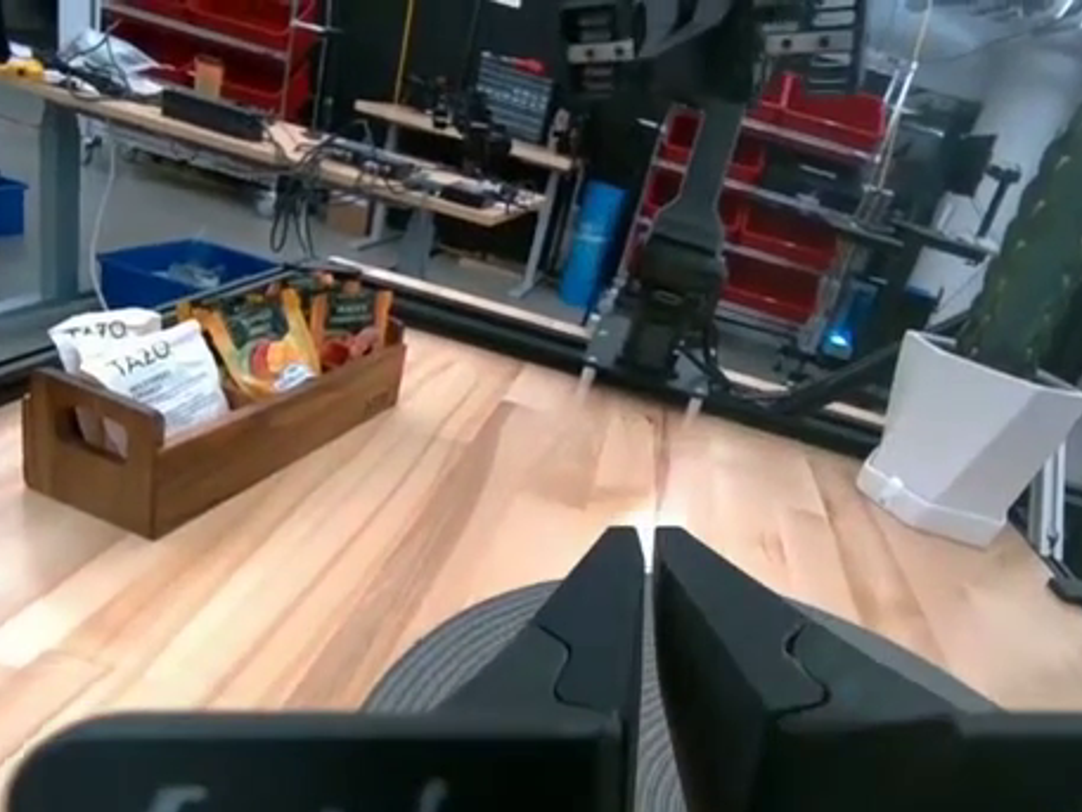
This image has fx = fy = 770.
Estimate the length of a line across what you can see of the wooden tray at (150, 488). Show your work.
Physical size ≈ 20.7 cm
Opposite edges: (25, 462), (370, 418)
Apparent size = sqrt((370 - 25)^2 + (462 - 418)^2) = 348 px
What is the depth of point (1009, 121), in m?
4.154
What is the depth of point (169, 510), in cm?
37.2
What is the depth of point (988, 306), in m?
0.603
